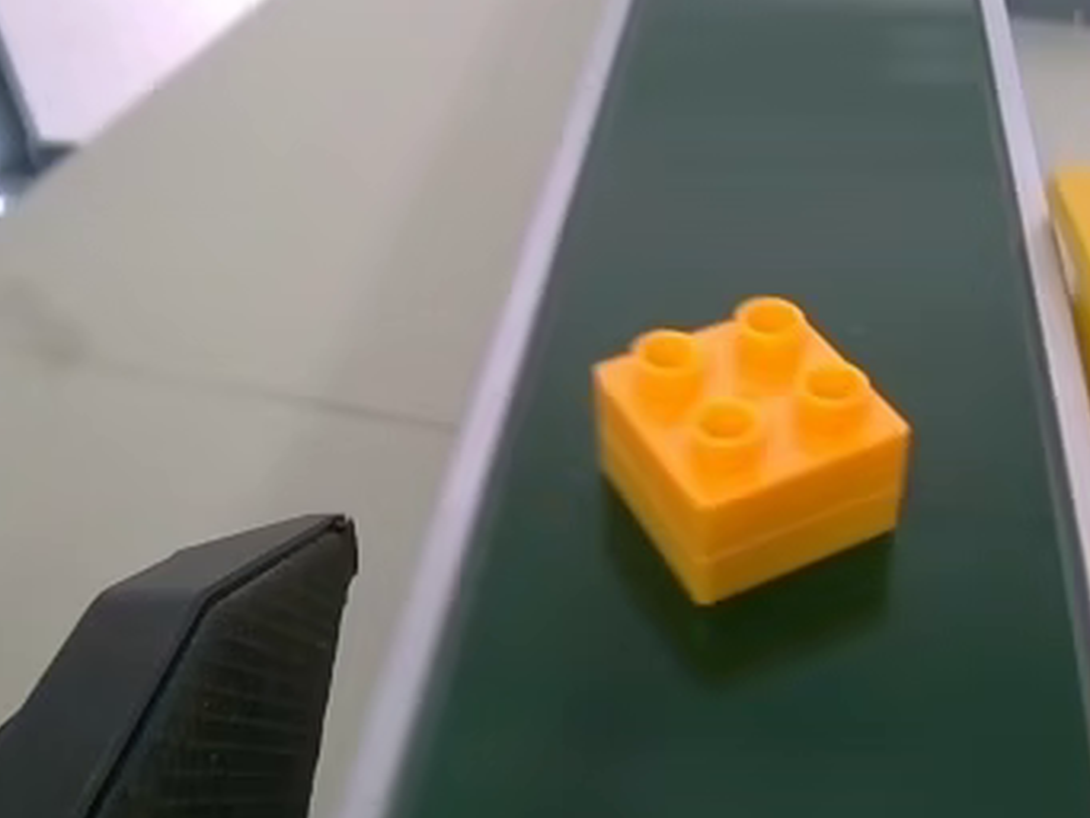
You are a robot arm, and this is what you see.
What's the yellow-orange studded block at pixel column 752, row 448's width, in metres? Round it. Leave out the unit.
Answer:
0.03
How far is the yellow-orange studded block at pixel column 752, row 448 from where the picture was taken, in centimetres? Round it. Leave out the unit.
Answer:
14
